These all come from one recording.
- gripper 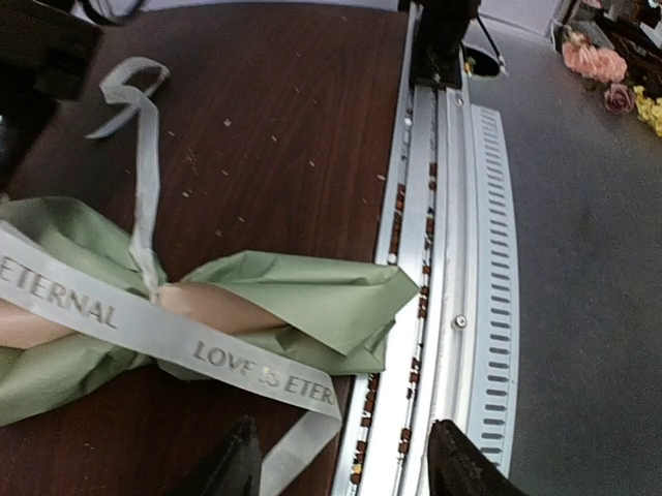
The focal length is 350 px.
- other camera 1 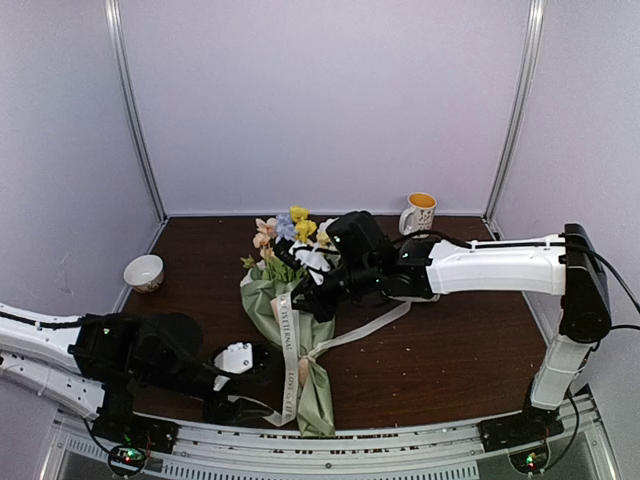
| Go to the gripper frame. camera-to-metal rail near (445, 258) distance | 28.5 centimeters |
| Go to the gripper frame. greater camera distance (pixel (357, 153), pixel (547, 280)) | Pixel (357, 153) |
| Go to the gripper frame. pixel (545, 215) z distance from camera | 30.8 centimeters |
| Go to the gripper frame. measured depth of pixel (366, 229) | 29.8 centimeters |
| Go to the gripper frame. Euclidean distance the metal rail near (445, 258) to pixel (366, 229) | 7.2 centimeters |
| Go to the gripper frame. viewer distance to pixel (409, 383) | 24.1 centimeters |
